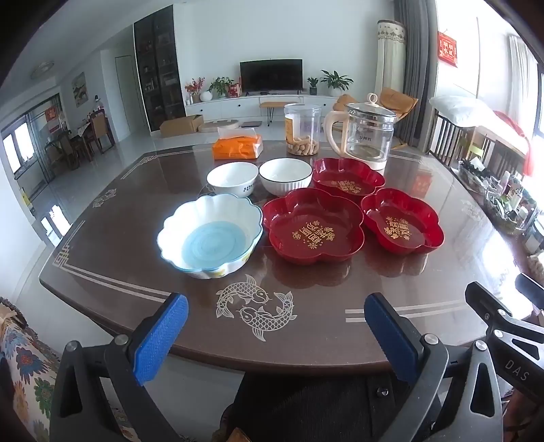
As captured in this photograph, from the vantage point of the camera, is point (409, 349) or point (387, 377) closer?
point (409, 349)

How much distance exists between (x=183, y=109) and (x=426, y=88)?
3369 millimetres

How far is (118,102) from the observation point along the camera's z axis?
271.6 centimetres

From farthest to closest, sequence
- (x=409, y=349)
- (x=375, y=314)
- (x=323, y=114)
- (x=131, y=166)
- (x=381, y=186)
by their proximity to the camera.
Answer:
(x=323, y=114)
(x=131, y=166)
(x=381, y=186)
(x=375, y=314)
(x=409, y=349)

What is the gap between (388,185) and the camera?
1.599 feet

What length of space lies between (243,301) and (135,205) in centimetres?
41.9

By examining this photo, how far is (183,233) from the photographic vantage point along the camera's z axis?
356 mm

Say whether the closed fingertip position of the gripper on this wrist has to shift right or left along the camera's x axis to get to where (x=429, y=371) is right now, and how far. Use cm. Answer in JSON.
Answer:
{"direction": "right", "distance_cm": 5.2}

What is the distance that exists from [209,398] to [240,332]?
29.52 inches

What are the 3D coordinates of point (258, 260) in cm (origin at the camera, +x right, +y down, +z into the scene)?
(-2.6, 4.2, 33.2)

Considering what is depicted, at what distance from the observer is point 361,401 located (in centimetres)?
18.2

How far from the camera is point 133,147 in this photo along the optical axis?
2675mm

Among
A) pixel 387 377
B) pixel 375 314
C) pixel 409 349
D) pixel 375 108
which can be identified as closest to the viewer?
pixel 409 349

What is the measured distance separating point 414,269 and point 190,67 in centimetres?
350.1

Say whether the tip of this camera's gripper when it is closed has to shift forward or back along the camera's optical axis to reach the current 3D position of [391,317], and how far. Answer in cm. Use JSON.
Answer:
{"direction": "back", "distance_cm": 5.5}

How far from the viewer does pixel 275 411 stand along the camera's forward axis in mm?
186

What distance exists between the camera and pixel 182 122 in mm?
2424

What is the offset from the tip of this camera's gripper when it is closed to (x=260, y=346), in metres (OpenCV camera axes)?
(-0.018, 0.104, 0.103)

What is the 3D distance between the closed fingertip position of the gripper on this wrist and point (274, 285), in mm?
172

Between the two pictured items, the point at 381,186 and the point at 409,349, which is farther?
the point at 381,186

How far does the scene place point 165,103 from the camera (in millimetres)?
2525

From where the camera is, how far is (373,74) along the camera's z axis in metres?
2.02

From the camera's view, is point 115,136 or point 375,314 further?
point 115,136

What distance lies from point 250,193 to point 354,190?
23.7 centimetres

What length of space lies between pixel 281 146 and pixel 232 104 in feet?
8.06

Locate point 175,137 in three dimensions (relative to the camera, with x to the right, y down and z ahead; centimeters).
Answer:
(-146.5, -141.0, 258.7)

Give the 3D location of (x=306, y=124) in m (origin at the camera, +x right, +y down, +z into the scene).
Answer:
(0.092, -0.321, 0.548)
